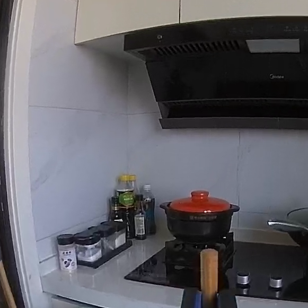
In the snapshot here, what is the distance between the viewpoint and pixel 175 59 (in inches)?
42.54

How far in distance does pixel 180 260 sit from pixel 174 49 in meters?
0.66

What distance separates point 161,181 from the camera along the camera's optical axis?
1355 millimetres

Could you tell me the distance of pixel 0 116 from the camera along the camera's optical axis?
845 millimetres

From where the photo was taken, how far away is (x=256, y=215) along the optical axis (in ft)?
3.91

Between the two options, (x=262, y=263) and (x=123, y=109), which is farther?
(x=123, y=109)

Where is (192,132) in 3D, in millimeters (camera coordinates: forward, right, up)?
(1298, 150, 87)

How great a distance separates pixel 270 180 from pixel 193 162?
31.2 cm

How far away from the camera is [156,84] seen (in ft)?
3.81

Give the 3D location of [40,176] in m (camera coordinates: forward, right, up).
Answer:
(0.938, -0.343, -0.056)

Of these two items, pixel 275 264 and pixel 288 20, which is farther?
pixel 275 264

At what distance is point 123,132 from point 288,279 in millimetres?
881

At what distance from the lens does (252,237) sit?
1182mm

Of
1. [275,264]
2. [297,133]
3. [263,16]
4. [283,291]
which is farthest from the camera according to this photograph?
[297,133]

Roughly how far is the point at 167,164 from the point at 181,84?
1.197 feet

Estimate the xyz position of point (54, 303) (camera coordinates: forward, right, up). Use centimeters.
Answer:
(90.7, -32.7, -44.8)

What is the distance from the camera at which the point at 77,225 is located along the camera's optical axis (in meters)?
1.09

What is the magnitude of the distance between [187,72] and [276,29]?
0.37 m

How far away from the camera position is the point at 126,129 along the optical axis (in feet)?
4.62

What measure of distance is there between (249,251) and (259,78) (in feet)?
1.93

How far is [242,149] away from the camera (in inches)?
47.74

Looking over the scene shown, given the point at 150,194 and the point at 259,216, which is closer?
the point at 259,216

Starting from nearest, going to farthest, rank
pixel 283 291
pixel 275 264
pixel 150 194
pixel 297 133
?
pixel 283 291 → pixel 275 264 → pixel 297 133 → pixel 150 194
